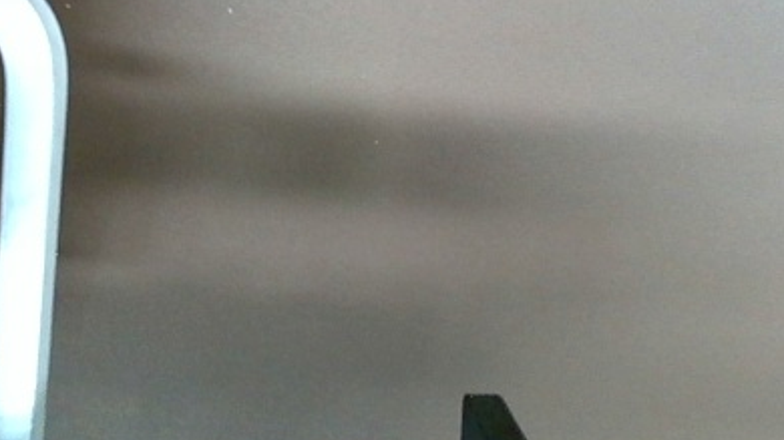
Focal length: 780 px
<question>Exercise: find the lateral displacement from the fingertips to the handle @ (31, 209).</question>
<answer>left by 29mm</answer>
